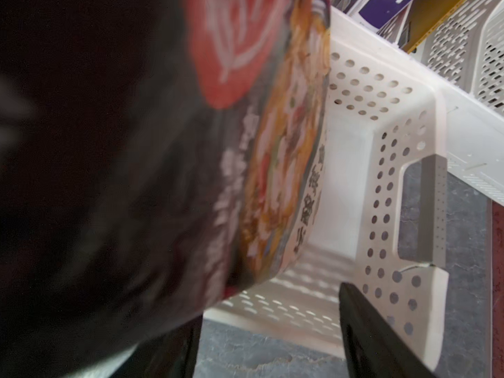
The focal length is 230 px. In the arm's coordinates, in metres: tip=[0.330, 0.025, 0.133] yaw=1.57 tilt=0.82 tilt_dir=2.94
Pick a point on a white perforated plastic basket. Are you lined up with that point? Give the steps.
White perforated plastic basket: pixel (381, 214)
Spot straight below the gripper: (240, 275)
Gap right in the image ≈ 0.128 m
Gap up in the image ≈ 0.050 m
Image right, in the arm's axes = (cos(yaw), sin(yaw)) = (cos(1.57), sin(1.57)) = (0.001, 1.000)
Image up, in the arm's axes = (-sin(yaw), cos(yaw)) = (-1.000, 0.001)
Move = gap right * image right + gap up * image up = 0.128 * (0.001, 1.000) + 0.050 * (-1.000, 0.001) = (-0.050, 0.128) m
Goal = tip + move = (0.330, 0.025) + (-0.050, 0.128) = (0.280, 0.153) m
Length of the move = sqrt((-0.050)^2 + 0.128^2) = 0.137 m
Lined up (within 0.02 m)? 0.137 >= 0.02, so no
